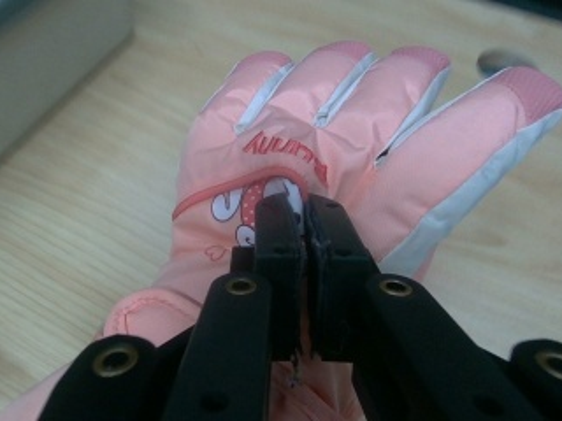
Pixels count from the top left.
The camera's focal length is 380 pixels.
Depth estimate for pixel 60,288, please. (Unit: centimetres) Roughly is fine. ~21 centimetres
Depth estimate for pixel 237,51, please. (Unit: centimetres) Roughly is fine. ~32 centimetres
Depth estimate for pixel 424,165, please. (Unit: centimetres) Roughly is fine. ~12 centimetres
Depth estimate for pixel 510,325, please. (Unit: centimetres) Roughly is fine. ~22 centimetres
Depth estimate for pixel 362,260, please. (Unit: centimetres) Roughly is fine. ~8 centimetres
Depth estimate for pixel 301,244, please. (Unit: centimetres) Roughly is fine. ~8 centimetres
